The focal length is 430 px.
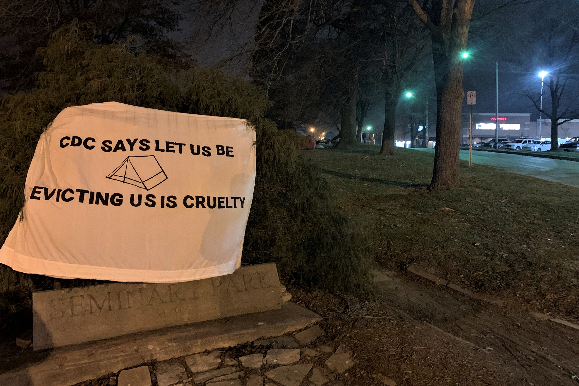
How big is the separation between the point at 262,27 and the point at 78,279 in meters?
7.73

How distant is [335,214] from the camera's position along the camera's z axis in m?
5.03

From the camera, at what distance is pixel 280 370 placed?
3.47 meters

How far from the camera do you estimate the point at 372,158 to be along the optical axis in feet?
59.7

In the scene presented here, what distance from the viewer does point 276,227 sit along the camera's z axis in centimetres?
483

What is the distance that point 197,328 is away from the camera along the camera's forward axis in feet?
12.6

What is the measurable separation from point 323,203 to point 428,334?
179 centimetres

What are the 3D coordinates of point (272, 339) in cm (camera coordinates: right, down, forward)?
(-16, 133, 391)

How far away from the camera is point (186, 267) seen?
392cm

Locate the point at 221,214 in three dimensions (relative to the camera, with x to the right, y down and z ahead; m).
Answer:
(-0.66, 0.21, 4.20)

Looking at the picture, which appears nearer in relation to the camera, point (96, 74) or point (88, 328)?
point (88, 328)

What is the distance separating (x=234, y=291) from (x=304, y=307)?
857 millimetres

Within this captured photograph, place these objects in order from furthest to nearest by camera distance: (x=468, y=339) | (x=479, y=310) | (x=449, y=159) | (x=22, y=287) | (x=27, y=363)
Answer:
(x=449, y=159), (x=479, y=310), (x=468, y=339), (x=22, y=287), (x=27, y=363)

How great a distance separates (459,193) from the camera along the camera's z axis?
32.5 ft

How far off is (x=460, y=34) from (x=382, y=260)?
671 cm

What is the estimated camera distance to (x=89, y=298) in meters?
3.63

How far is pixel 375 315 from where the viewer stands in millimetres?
4438

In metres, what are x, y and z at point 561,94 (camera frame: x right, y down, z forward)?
(22.04, -7.96, 35.37)

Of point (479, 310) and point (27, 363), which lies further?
point (479, 310)

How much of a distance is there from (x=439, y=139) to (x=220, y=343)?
8844 millimetres

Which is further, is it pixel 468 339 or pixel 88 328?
pixel 468 339

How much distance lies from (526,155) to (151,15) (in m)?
23.6

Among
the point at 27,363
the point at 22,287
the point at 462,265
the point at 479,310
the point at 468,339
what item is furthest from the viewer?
the point at 462,265
